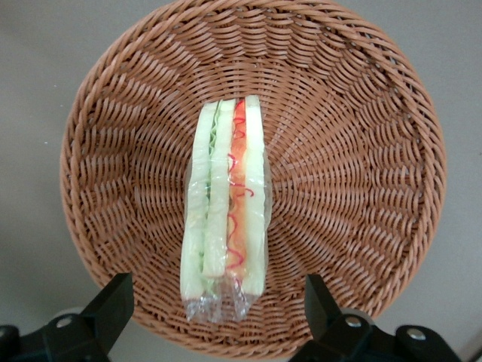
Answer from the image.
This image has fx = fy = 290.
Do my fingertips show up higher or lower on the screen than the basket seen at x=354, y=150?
lower
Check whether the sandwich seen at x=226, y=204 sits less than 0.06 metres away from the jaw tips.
yes
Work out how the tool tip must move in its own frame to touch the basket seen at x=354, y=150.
right by 0.111 metres, up by 0.066 metres, forward by 0.105 metres
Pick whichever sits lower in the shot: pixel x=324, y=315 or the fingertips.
pixel x=324, y=315
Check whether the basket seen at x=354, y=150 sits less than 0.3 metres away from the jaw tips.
yes
